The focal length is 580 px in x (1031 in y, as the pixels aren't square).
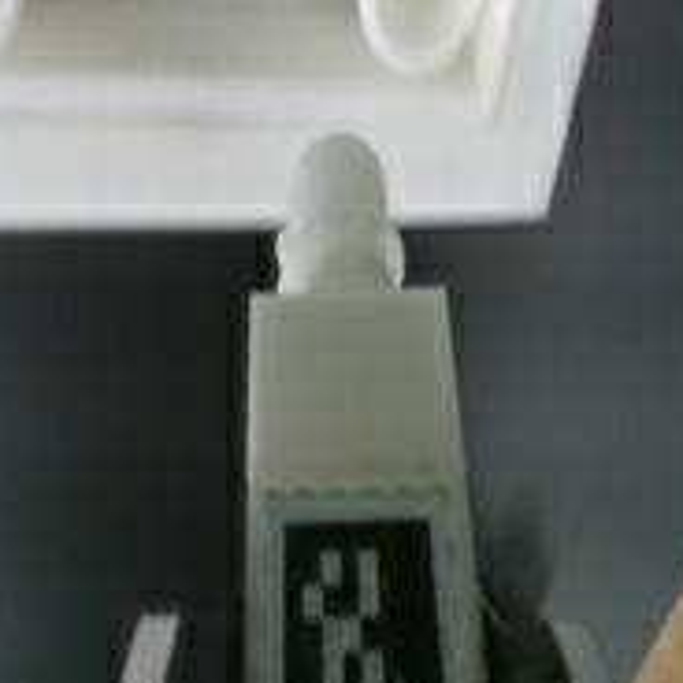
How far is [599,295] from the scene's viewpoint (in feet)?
0.801

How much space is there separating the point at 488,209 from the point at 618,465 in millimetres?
160

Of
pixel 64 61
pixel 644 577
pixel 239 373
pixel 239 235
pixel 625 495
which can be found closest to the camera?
pixel 64 61

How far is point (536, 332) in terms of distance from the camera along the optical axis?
0.250 metres

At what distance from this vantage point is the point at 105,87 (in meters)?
0.152

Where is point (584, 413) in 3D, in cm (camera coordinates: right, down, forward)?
(11.3, 1.9, 27.7)

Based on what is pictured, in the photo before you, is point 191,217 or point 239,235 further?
point 239,235

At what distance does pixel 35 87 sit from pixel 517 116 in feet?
0.426

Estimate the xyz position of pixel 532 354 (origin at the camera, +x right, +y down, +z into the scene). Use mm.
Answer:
(82, 3, 256)

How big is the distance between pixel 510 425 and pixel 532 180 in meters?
0.112

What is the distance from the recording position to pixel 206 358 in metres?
0.237

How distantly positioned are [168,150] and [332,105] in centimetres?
4.6

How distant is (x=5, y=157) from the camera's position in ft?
0.512

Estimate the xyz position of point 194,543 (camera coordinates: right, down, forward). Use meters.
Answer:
(-0.073, 0.057, 0.291)

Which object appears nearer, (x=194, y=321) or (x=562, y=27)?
(x=562, y=27)

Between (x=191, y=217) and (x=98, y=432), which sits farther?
(x=98, y=432)

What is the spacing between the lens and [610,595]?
355 mm

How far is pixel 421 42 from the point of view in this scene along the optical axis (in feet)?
0.510

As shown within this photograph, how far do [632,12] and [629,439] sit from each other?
13.8 cm

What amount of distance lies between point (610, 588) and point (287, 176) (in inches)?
10.77

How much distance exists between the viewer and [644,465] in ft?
0.983

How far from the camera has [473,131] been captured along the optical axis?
0.168 m

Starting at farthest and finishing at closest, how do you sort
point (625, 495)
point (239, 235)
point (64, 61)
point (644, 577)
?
point (644, 577), point (625, 495), point (239, 235), point (64, 61)
